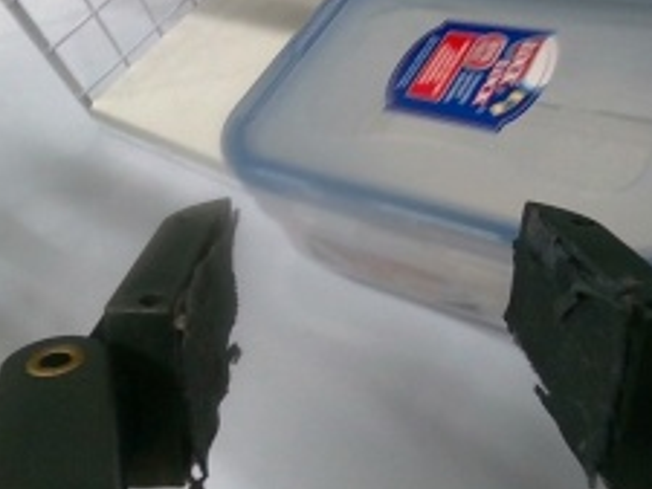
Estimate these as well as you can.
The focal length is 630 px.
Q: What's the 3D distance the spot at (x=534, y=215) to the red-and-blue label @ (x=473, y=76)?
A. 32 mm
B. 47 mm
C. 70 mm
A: C
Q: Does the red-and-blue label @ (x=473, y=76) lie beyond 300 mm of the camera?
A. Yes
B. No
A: B
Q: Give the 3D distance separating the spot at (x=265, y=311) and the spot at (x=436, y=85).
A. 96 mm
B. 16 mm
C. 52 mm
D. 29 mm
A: A
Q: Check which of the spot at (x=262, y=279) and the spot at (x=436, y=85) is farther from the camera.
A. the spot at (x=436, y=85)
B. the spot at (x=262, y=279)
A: B
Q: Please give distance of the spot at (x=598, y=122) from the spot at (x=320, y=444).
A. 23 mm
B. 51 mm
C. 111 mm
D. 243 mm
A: C
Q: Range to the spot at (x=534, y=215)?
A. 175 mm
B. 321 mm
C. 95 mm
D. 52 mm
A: C
